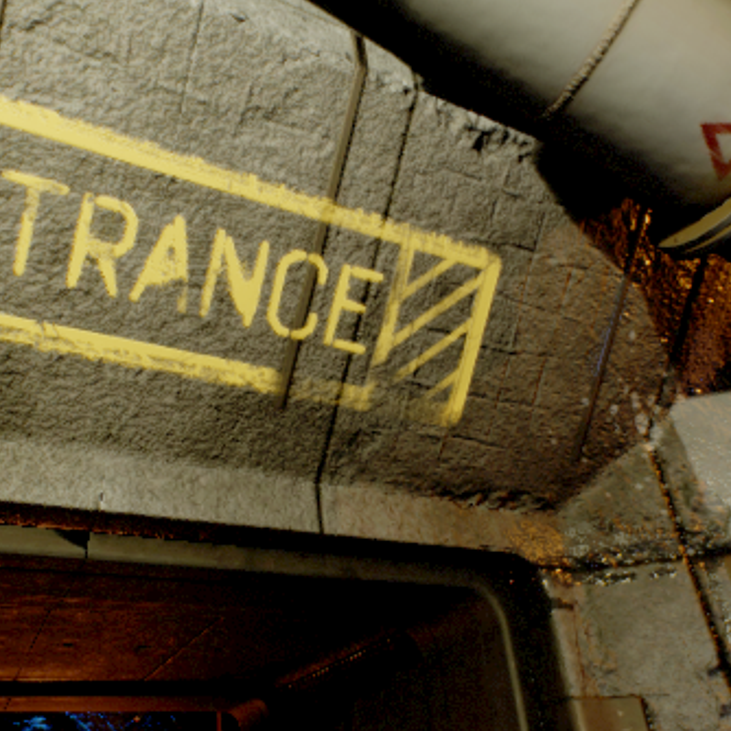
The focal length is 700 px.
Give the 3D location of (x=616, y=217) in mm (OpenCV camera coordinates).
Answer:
(569, -337, 1641)

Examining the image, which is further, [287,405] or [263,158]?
[287,405]

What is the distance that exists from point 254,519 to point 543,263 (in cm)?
84

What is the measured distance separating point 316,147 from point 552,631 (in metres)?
1.14

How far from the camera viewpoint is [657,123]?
127 cm

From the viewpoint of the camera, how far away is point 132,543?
51.2 inches

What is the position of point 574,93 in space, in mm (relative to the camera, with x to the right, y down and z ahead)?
(368, -484, 1277)

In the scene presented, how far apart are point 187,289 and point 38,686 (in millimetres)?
1808

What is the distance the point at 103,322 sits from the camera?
1.22m

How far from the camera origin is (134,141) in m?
1.19

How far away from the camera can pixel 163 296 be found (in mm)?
1250

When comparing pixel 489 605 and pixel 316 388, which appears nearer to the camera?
pixel 316 388

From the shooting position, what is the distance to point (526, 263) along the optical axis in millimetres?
1560

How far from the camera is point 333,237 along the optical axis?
137cm

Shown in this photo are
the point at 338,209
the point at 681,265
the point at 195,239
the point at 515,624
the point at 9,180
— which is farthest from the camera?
the point at 681,265

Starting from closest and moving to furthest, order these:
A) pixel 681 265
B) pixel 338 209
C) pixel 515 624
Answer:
1. pixel 338 209
2. pixel 515 624
3. pixel 681 265

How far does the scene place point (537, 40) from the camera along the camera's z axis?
123cm

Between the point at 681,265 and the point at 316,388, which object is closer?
the point at 316,388

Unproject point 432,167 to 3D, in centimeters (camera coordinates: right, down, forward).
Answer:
(13, -40, 143)

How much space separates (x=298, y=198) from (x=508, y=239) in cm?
48

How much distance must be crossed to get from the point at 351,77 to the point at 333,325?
0.47 m

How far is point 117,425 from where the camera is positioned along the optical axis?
1.25 m

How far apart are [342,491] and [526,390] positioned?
19.3 inches
